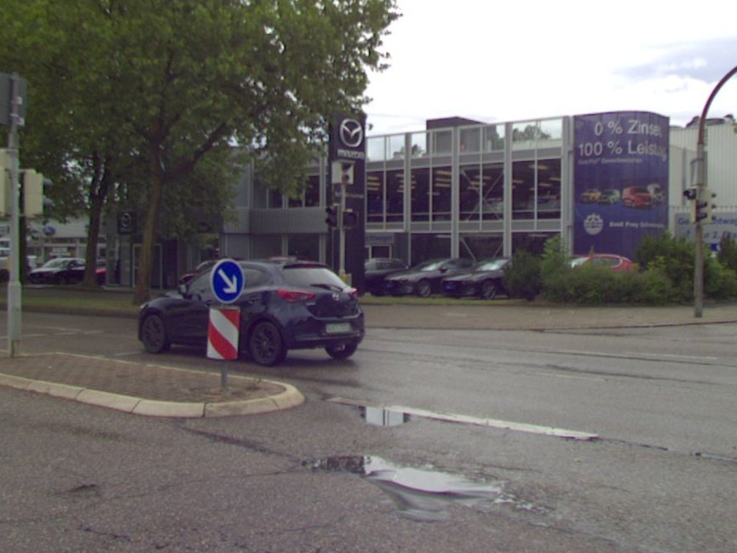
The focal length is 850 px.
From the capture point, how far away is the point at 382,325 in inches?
444

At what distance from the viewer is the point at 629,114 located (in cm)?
3073

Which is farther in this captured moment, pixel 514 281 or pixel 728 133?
pixel 728 133

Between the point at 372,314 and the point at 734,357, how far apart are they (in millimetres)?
6197

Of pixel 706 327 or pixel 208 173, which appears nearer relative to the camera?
pixel 706 327

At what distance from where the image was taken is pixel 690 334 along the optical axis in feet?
59.7

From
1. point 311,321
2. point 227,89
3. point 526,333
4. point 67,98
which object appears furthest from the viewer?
point 227,89

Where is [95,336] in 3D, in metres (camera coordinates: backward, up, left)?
(-17.81, -1.21, 5.70)

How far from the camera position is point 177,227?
3389 cm

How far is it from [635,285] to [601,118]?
10.4 m

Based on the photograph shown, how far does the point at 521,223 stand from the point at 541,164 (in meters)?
3.53

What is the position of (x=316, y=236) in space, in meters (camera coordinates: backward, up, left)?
(-40.16, 1.86, 2.47)

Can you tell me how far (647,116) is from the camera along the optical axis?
1215 inches

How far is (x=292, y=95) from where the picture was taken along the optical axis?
74.5 feet

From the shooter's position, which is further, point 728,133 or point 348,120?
point 728,133

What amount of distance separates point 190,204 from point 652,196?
1943cm

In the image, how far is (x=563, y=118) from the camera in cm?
3218

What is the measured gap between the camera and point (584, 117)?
31585 mm

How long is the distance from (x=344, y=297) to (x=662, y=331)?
34.0 feet

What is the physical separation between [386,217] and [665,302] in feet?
57.6

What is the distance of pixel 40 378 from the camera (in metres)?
9.70

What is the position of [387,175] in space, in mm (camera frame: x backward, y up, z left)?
(-39820, 4593, -893)

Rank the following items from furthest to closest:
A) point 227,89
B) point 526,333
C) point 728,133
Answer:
point 728,133, point 227,89, point 526,333
